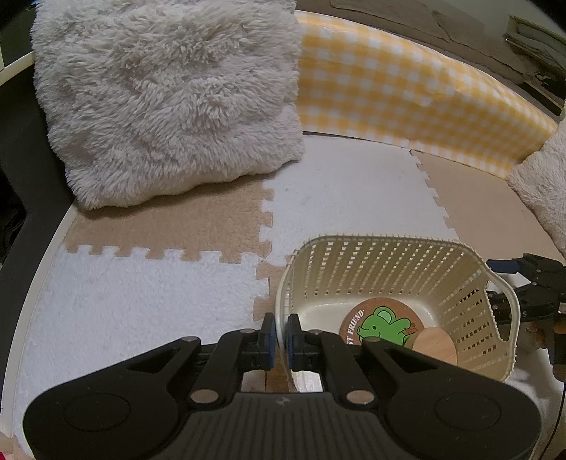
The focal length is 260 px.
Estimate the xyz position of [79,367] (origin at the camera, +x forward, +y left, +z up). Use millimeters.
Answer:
(200, 217, -117)

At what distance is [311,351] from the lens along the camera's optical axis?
0.101m

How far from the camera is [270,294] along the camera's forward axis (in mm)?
275

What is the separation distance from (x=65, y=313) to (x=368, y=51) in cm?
56.4

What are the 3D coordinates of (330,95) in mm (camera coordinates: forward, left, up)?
(391, -83, 281)

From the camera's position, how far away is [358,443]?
4.2 cm

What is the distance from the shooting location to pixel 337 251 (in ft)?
0.705

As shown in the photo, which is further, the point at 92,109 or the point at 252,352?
the point at 92,109

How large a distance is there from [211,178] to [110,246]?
162mm

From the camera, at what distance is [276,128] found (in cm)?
32.2

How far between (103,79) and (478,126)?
639mm

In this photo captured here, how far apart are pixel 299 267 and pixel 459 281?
0.557 ft

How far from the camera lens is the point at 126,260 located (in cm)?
28.2

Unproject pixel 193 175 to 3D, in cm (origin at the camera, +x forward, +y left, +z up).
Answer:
(31.0, 11.3, 10.4)

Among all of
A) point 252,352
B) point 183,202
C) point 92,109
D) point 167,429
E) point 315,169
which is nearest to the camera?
point 167,429

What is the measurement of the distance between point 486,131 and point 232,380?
63.1cm

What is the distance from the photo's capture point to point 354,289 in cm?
26.0

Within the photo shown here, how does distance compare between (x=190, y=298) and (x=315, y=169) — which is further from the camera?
(x=315, y=169)

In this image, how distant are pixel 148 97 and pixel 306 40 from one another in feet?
0.843

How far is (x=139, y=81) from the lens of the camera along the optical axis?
0.202 m

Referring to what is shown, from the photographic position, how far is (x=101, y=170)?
25.8 cm

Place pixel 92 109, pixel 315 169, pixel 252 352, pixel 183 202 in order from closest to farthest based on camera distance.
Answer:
pixel 252 352
pixel 92 109
pixel 183 202
pixel 315 169

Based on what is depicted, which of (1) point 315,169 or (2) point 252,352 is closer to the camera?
(2) point 252,352
